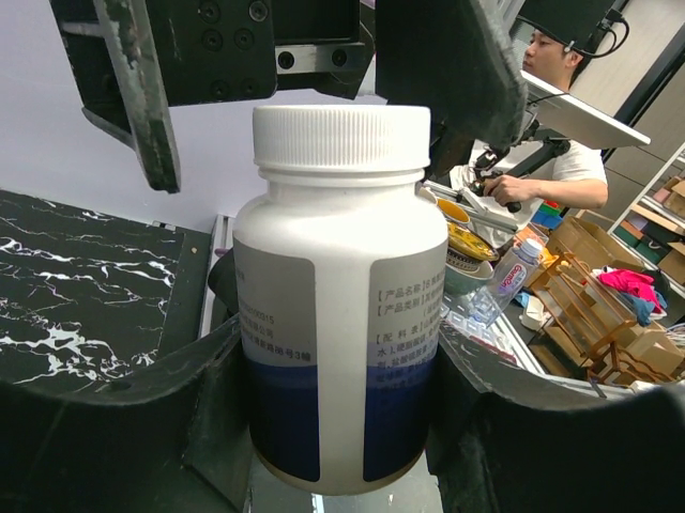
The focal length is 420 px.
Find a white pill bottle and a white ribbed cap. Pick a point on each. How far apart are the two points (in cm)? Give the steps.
White pill bottle: at (340, 248), depth ≈ 7.6 cm
White ribbed cap: at (298, 138), depth ≈ 7.5 cm
Offset in the image plane ≈ 2.1 cm
Depth offset = 7.6 − 7.5 = 0.1 cm
Distance = √(offset in the image plane² + depth offset²) = √(2.1² + 0.1²) = 2.1 cm
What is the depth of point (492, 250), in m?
0.805
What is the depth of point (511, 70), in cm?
9.0
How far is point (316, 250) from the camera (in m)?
0.077
